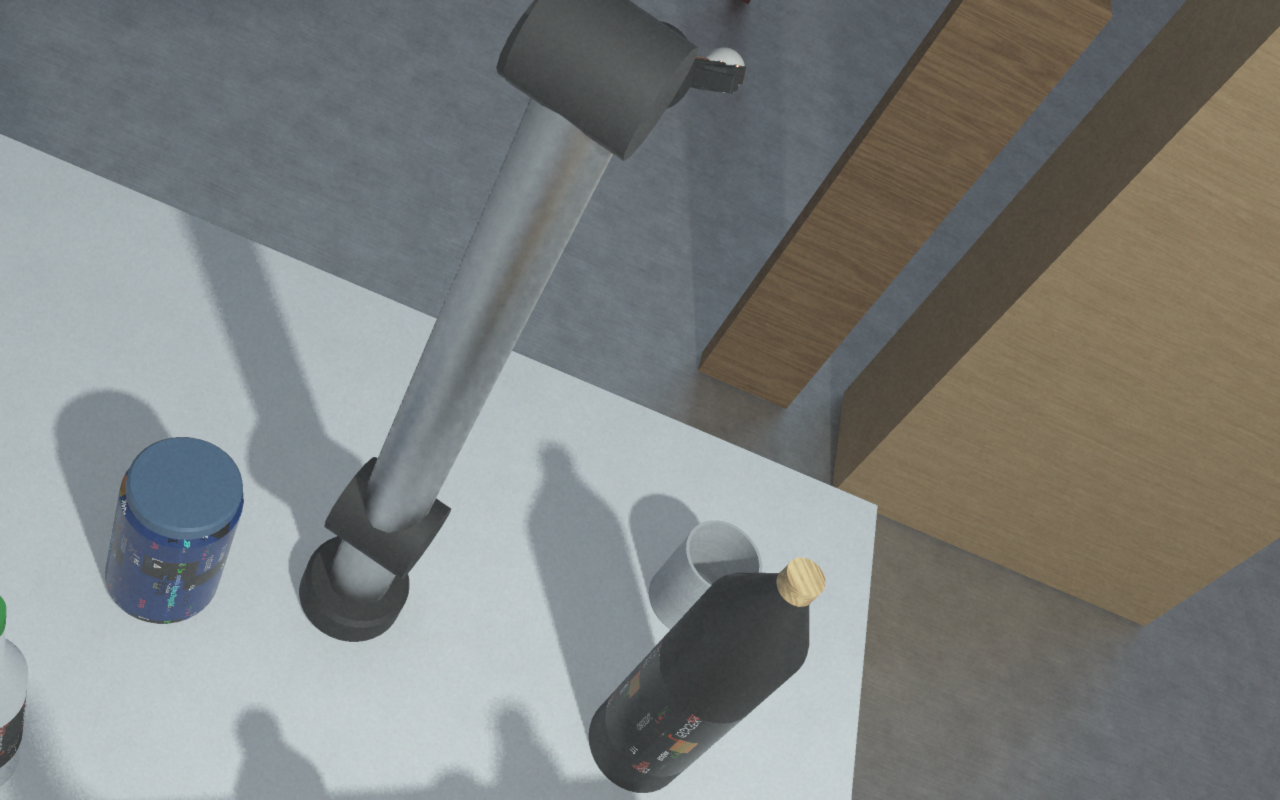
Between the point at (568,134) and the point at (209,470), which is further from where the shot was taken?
The point at (209,470)
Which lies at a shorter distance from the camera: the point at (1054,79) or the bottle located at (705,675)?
The bottle located at (705,675)
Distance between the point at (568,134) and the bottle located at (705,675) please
0.459 m
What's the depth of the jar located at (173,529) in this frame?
0.937 m
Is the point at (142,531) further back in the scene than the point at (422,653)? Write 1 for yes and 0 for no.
0
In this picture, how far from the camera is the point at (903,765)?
2.182 m
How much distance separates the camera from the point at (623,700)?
1.076 m
